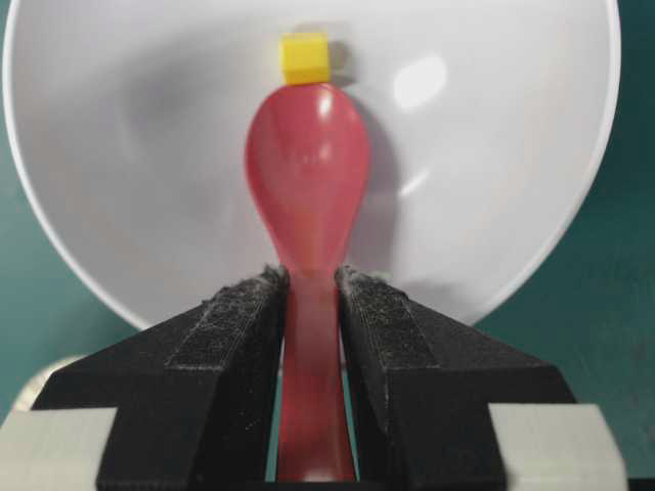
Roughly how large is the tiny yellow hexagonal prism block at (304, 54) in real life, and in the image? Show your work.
Physical span ≈ 1.6 cm
Edges: (303, 33), (307, 84)
Span in the image = √((307 - 303)² + (84 - 33)²) = 51 px
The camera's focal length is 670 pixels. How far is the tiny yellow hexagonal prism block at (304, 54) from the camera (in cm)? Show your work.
Distance from the camera = focal length · physical span / span in the image = 670 · 1.6 / 51 = 21.0 cm
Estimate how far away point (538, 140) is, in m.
0.177
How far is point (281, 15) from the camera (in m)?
0.218
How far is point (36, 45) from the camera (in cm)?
18.2
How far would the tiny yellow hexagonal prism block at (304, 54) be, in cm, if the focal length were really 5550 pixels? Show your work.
Distance from the camera = focal length · physical span / span in the image = 5550 · 1.6 / 51 = 174.1 cm
